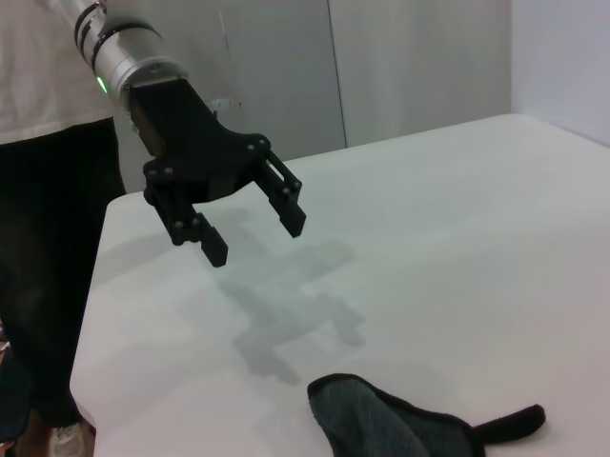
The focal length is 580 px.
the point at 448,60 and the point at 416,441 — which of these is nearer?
the point at 416,441

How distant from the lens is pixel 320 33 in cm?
185.3

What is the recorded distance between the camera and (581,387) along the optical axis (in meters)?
0.36

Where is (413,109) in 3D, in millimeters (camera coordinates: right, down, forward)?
(258, -306, 1470)

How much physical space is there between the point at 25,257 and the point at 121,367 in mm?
1018

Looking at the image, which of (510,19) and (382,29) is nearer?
(510,19)

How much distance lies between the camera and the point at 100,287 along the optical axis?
0.55 meters

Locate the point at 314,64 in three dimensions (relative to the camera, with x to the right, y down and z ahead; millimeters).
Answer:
(8, -547, 1908)

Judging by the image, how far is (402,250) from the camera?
0.53m

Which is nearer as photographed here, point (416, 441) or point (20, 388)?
point (416, 441)

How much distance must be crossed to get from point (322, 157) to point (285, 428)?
46.9 centimetres

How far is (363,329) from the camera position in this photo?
17.16 inches

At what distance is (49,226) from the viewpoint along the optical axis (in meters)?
1.34

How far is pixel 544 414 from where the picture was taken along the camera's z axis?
0.34m

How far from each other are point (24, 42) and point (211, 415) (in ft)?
3.38

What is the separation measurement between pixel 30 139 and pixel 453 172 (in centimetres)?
95.6

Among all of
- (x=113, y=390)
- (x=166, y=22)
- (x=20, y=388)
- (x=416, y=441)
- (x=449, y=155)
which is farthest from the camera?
(x=166, y=22)

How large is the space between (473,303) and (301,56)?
1.59 m

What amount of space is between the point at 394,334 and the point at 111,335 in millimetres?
229

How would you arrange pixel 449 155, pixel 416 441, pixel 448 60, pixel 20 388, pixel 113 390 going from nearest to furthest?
pixel 416 441 → pixel 113 390 → pixel 449 155 → pixel 448 60 → pixel 20 388

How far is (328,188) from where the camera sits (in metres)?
0.68

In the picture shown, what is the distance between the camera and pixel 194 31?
1.84 m

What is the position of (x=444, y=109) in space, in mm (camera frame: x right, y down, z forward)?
(304, -275, 1325)
